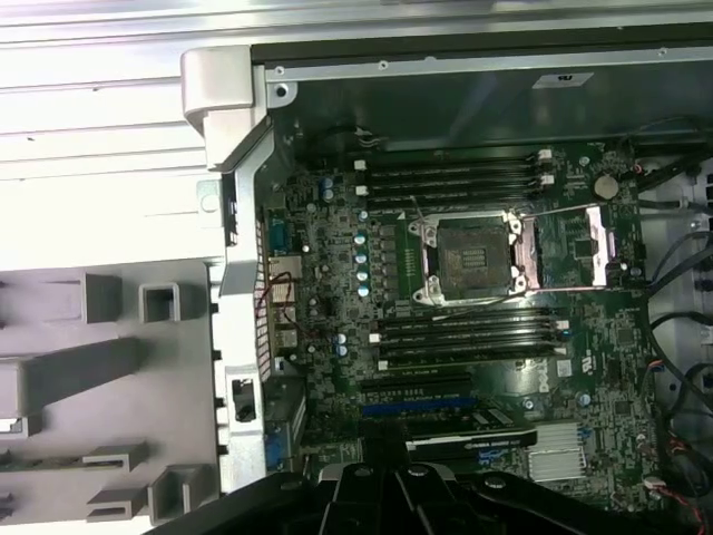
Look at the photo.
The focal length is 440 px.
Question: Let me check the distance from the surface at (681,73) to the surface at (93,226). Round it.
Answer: about 43 centimeters

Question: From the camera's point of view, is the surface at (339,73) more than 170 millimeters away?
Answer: yes

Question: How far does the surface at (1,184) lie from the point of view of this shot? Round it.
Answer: about 37 centimeters

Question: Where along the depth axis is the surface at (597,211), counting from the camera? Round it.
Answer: about 35 centimeters

